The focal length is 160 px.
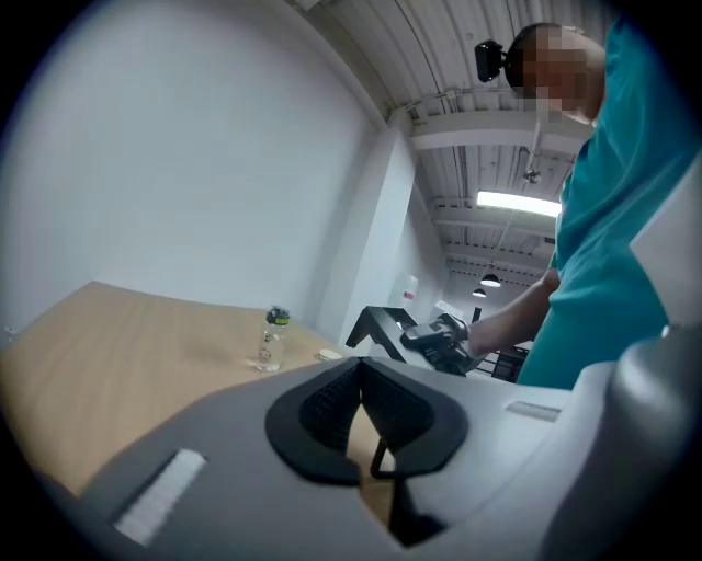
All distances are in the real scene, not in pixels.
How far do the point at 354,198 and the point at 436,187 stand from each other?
1888mm

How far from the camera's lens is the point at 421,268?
2.94 metres

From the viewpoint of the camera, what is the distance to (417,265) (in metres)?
2.71

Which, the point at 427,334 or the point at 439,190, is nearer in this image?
the point at 427,334

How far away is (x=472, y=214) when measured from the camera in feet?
7.93

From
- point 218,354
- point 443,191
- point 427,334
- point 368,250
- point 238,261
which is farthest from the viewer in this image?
point 443,191

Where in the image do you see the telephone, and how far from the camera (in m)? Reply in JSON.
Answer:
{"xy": [378, 328], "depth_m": 0.264}

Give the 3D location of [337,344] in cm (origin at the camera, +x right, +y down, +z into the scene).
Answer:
(-10.8, 43.7, 106.8)

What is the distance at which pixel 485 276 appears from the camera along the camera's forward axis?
10.774 feet

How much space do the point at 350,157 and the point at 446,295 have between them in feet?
15.02

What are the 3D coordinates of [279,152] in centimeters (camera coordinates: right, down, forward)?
(-39.2, -67.2, 70.6)

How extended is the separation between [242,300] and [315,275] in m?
0.48

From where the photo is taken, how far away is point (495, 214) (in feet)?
7.21

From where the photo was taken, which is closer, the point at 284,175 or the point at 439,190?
the point at 284,175

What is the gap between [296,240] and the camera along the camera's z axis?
0.93 m

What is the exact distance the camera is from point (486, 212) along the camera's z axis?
7.483 feet

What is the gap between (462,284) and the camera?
168.89 inches

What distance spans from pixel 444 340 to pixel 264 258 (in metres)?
0.86
